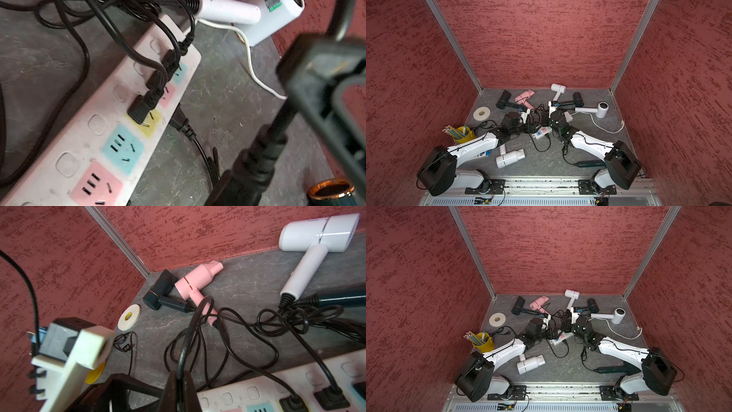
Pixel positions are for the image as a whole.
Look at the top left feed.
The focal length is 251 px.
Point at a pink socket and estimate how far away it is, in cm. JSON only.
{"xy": [96, 190], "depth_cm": 20.1}
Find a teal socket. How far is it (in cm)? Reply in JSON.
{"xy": [121, 151], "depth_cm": 22.6}
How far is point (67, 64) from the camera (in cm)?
25.5
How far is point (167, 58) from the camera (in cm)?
29.7
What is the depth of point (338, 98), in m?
0.069
